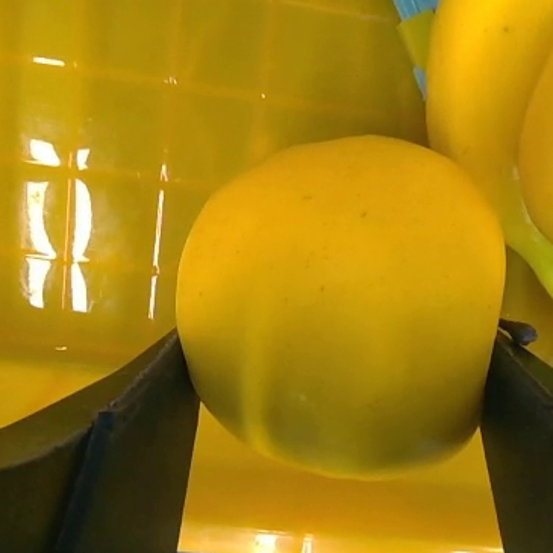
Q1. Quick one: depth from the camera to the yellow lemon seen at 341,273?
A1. It's roughly 110 millimeters from the lens.

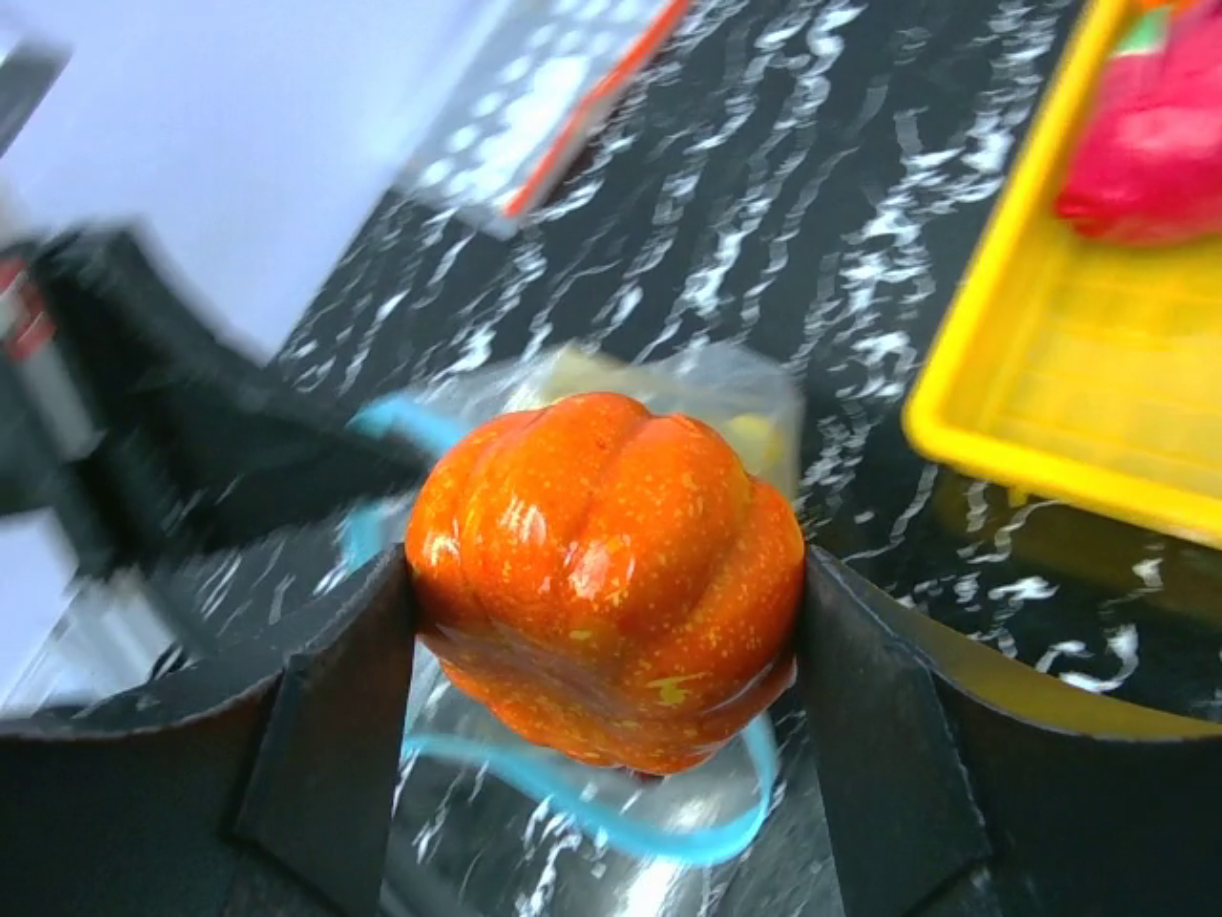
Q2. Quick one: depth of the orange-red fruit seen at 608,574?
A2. It's roughly 113 millimeters from the lens.

